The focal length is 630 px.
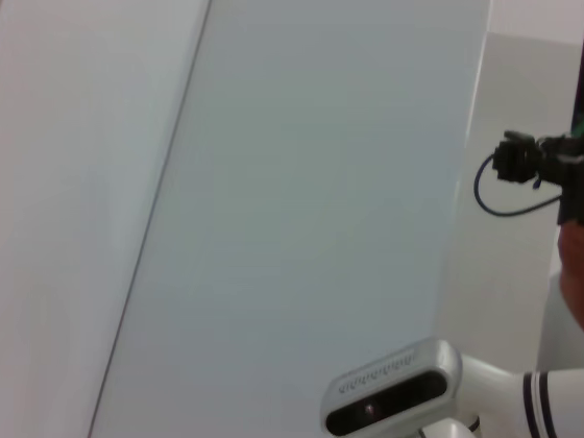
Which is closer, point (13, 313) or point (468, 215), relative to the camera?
point (13, 313)

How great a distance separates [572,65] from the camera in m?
2.092

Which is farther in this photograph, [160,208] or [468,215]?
[468,215]

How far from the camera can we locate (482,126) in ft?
6.775

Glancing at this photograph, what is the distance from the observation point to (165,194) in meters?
0.855

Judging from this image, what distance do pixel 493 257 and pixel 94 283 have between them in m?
1.505

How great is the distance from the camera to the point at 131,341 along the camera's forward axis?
0.814 metres

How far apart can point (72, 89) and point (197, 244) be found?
281mm

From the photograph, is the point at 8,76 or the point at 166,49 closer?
the point at 8,76

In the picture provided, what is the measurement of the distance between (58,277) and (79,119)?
0.544 ft

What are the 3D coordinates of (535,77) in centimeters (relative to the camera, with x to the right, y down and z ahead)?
(78.3, -45.6, 208.8)

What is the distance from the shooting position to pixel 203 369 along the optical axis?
798 millimetres

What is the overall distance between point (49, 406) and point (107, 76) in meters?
0.363

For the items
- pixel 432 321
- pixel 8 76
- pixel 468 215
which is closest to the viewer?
pixel 8 76

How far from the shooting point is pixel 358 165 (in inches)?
33.12

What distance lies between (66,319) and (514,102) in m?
1.754

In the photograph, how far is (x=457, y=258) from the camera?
1.983 m

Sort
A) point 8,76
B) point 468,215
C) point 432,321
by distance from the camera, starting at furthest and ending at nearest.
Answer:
point 468,215
point 432,321
point 8,76

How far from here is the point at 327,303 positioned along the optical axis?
0.803 metres

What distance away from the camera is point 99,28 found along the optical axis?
25.75 inches

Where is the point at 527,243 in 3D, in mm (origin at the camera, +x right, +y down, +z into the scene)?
(718, 75, 1979)

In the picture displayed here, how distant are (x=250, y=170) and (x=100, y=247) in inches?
8.94

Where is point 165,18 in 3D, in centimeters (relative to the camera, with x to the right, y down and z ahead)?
(-15.8, -25.1, 79.3)
